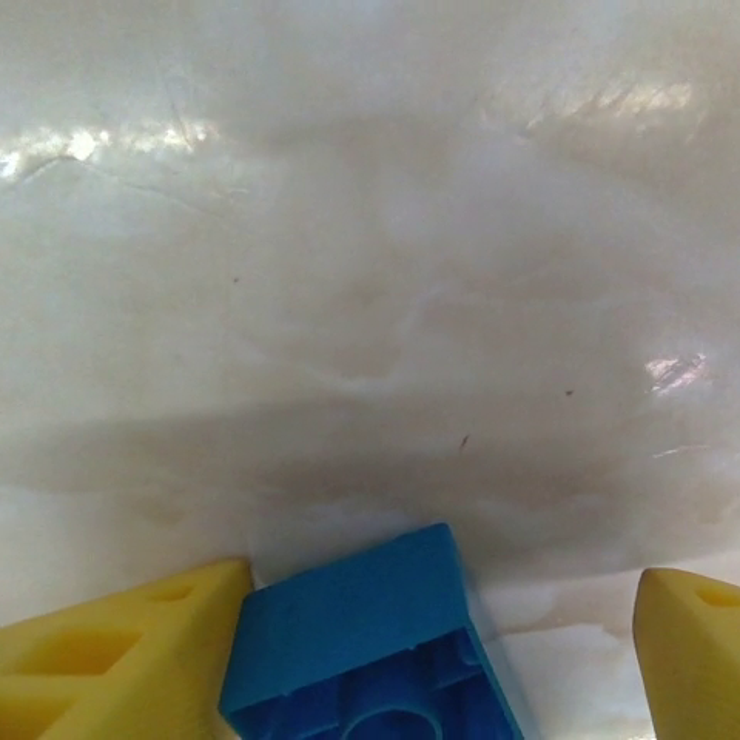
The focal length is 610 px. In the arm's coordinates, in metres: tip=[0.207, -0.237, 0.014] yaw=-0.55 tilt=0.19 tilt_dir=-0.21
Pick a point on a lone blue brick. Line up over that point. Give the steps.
Lone blue brick: pixel (364, 645)
Spot straight below the gripper: (448, 596)
Offset right in the image ~ -0.013 m
Offset up in the image ~ 0.007 m (measured parallel to the ground, though from here the point appears below the landing spot)
Image right, in the arm's axes = (cos(yaw), sin(yaw)) = (cos(-0.55), sin(-0.55)) = (0.853, -0.523)
Image up, in the arm's axes = (-sin(yaw), cos(yaw)) = (0.523, 0.853)
Move = offset right * image right + offset up * image up = -0.013 * (0.853, -0.523) + 0.007 * (0.523, 0.853) = (-0.007, 0.013) m
Target = tip + move = (0.207, -0.237) + (-0.007, 0.013) = (0.200, -0.224) m
Length of the move = sqrt((-0.007)**2 + 0.013**2) = 0.015 m
Lined up already (within 0.02 m)? 0.015 < 0.02, so yes
